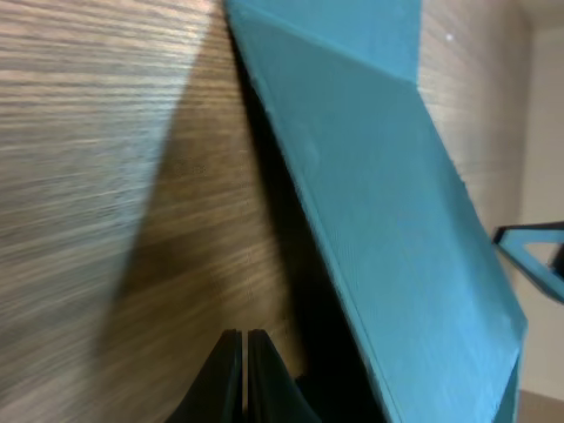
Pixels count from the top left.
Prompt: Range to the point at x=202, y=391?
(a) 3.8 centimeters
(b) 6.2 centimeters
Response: (b)

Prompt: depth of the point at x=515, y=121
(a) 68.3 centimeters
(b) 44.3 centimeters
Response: (a)

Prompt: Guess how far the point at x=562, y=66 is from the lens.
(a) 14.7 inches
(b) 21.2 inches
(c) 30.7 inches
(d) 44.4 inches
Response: (c)

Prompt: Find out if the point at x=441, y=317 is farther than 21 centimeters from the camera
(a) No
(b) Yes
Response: (a)

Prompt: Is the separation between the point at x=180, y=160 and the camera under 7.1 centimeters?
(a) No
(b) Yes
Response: (a)

